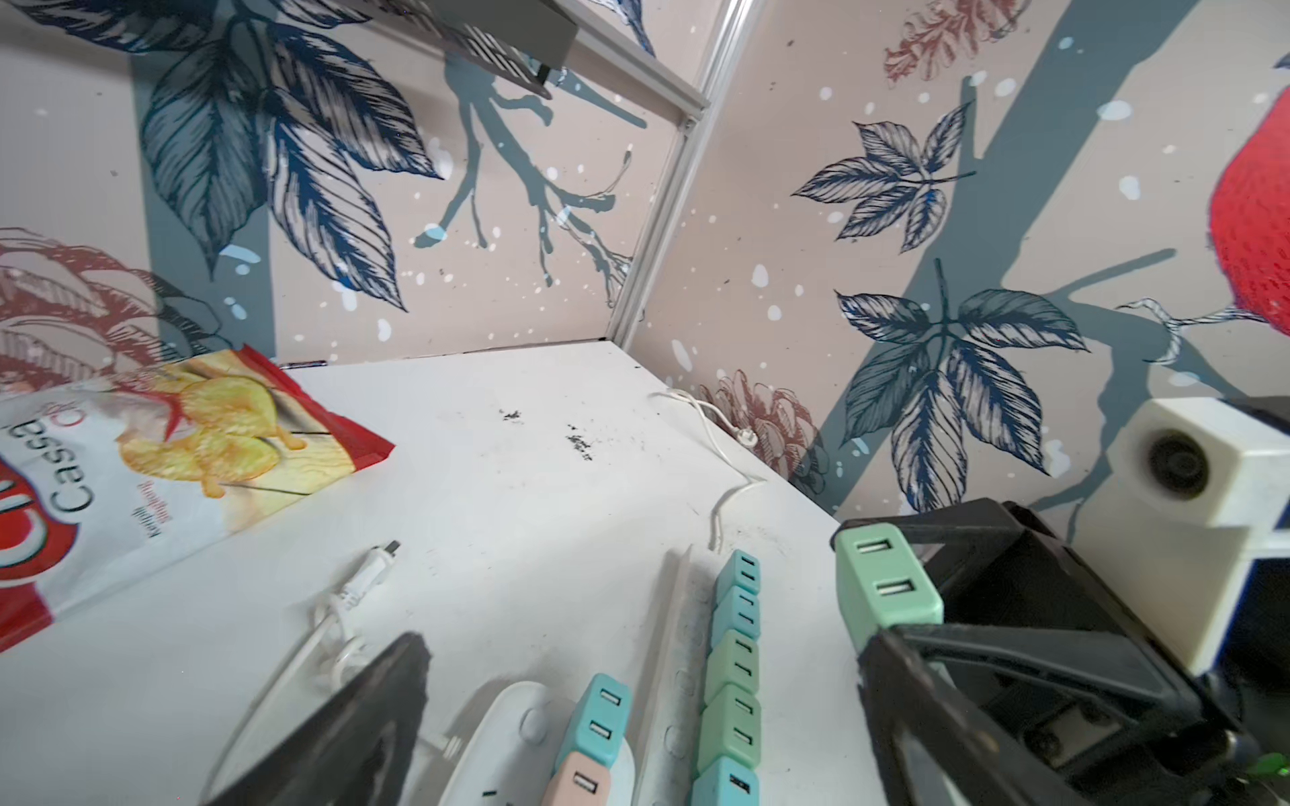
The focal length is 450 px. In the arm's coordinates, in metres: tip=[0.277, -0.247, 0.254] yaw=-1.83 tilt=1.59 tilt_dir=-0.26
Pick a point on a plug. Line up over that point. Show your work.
Plug: at (887, 586)
Spot straight below the gripper: below the picture
Gap right in the picture ~ 0.100 m
Gap up in the picture ~ 0.056 m
Picture right, in the arm's axes = (cos(yaw), sin(yaw)) = (cos(-1.83), sin(-1.83)) = (-0.256, -0.967)
Picture up, in the arm's axes = (-sin(yaw), cos(yaw)) = (0.967, -0.256)
Move = gap right * picture right + gap up * picture up = 0.100 * (-0.256, -0.967) + 0.056 * (0.967, -0.256) = (0.029, -0.111) m
New position = tip + move = (0.277, -0.247) + (0.029, -0.111) = (0.306, -0.358) m
Length of the move = sqrt(0.029**2 + (-0.111)**2) = 0.115 m
Already lined up (within 0.02 m)? 0.115 >= 0.02, so no
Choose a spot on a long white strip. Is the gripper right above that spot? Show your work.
Long white strip: at (663, 718)
Spot straight below the gripper: below the picture
Gap right in the picture ~ 0.099 m
Gap up in the picture ~ 0.126 m
Picture right, in the arm's axes = (cos(yaw), sin(yaw)) = (cos(-1.83), sin(-1.83)) = (-0.256, -0.967)
Picture up, in the arm's axes = (-sin(yaw), cos(yaw)) = (0.967, -0.256)
Move = gap right * picture right + gap up * picture up = 0.099 * (-0.256, -0.967) + 0.126 * (0.967, -0.256) = (0.096, -0.128) m
New position = tip + move = (0.277, -0.247) + (0.096, -0.128) = (0.373, -0.375) m
Length of the move = sqrt(0.096**2 + (-0.128)**2) = 0.160 m
Lined up (within 0.02 m)? 0.160 >= 0.02, so no
